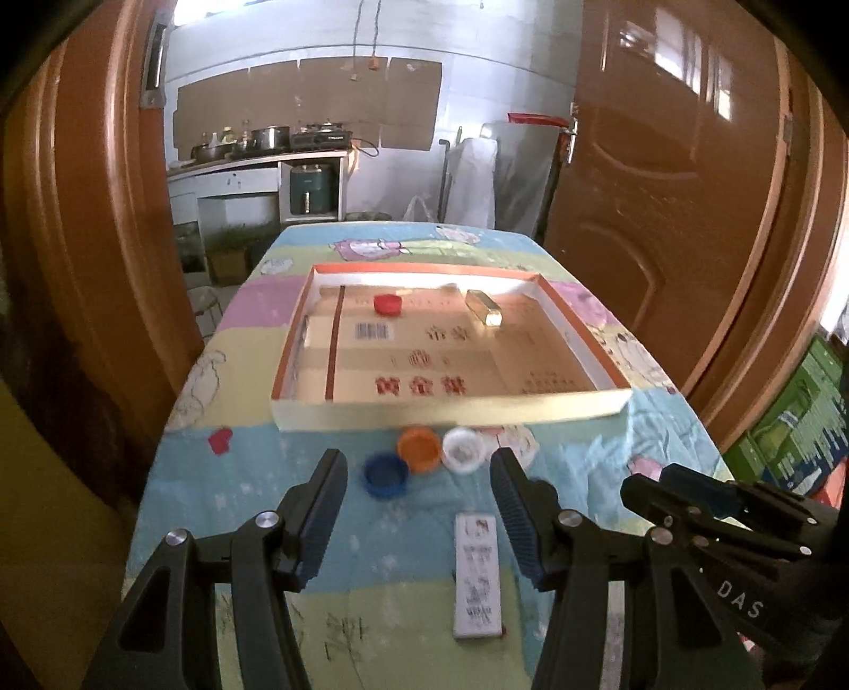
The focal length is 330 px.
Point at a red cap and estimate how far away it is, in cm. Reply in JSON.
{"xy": [387, 305], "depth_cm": 33.6}
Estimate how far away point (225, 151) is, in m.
1.19
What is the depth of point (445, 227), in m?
0.64
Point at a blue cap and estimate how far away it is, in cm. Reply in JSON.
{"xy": [384, 470], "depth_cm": 20.0}
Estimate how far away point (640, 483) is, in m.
0.12
